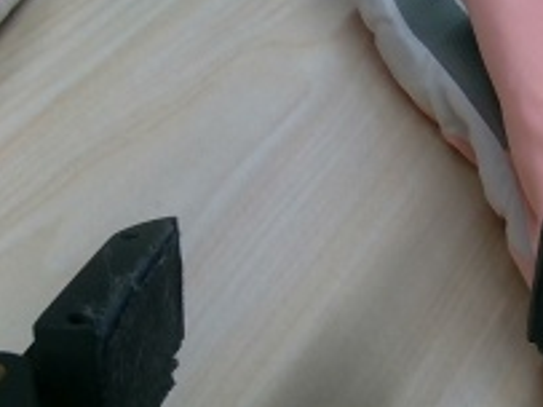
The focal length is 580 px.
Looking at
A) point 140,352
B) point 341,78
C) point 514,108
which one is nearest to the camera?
point 140,352

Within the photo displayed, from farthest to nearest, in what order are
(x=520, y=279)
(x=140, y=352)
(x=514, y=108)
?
(x=520, y=279), (x=514, y=108), (x=140, y=352)

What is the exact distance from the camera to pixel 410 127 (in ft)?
0.601

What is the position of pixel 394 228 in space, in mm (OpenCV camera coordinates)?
(36, 7, 166)

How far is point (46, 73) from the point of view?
0.191 metres

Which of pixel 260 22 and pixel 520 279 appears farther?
pixel 260 22

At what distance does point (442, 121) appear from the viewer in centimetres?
17.1

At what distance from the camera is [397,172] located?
175 millimetres

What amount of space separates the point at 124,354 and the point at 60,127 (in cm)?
12.5

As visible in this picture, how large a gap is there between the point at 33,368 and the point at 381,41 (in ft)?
0.482

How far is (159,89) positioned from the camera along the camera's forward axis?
189 millimetres

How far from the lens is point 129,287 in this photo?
0.077 meters

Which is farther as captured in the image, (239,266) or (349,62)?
(349,62)

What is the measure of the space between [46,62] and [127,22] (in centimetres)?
3.0

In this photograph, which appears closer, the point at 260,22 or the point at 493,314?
the point at 493,314

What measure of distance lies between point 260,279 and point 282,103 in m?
0.060

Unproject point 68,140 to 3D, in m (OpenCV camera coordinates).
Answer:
(-0.061, -0.019, 0.179)

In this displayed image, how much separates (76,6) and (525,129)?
0.505 feet

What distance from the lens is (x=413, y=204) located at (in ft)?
0.556

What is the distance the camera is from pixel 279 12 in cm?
20.6

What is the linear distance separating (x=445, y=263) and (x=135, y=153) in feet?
0.316

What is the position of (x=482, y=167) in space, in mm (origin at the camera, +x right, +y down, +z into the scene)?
(59, -10, 160)

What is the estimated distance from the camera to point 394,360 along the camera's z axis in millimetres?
148
